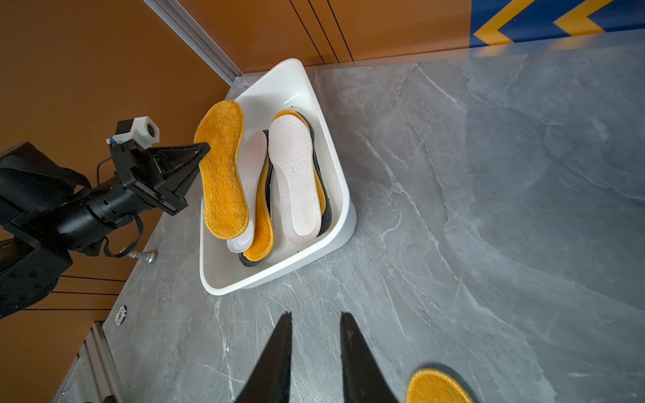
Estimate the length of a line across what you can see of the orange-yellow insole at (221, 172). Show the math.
Actual span ≈ 21.4 cm
Opposite edges: (218, 102), (224, 239)
Span in pixels = √((224 - 218)² + (239 - 102)²) = 137 px
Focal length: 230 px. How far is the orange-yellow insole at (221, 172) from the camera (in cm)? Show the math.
Depth = focal length · actual span / span in pixels = 230 · 21.4 / 137 = 35.9 cm
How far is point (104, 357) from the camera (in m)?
0.50
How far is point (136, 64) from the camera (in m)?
0.53
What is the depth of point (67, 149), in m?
0.47
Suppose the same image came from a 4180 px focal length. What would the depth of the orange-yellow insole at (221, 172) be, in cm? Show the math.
Depth = focal length · actual span / span in pixels = 4180 · 21.4 / 137 = 652.9 cm
